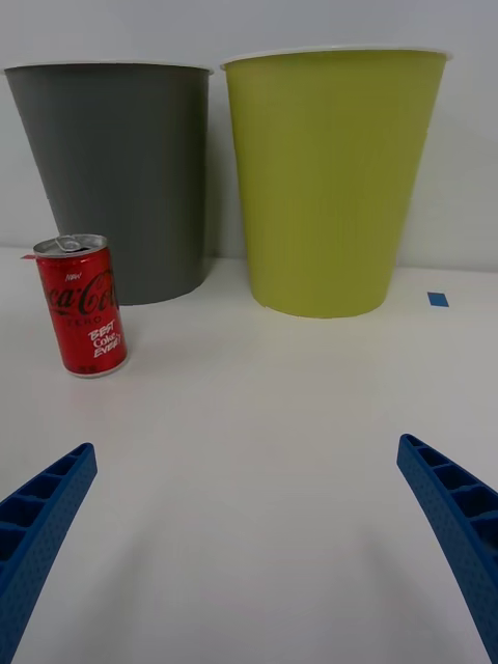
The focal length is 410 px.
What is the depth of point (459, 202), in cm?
49.8
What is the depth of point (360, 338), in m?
0.380
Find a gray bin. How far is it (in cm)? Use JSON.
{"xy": [134, 158], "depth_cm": 37.4}
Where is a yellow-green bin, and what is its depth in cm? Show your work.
Position in the image: (327, 167)
Endpoints: (335, 49), (346, 315)
Apparent size = sqrt((346 - 335)^2 + (315 - 49)^2) = 266 px
Actual size: about 22.8 cm
Distance from the camera = focal length * actual size / apparent size = 410 * 22.8 / 266 = 35.1 cm
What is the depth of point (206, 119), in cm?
42.8
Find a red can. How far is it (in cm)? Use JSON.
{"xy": [78, 282], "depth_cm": 28.8}
